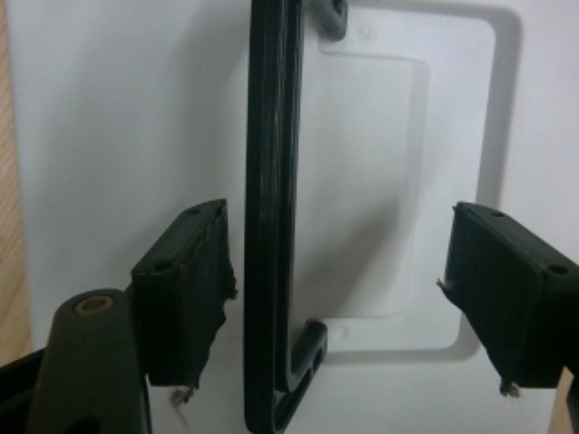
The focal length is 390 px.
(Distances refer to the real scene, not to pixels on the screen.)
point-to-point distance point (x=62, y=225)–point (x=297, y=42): 9 cm.
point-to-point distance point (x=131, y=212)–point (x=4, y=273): 7 cm.
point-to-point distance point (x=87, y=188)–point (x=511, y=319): 12 cm.
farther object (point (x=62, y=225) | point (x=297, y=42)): Point (x=62, y=225).
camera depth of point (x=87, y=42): 11 cm.
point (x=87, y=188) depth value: 12 cm.
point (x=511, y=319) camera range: 7 cm.
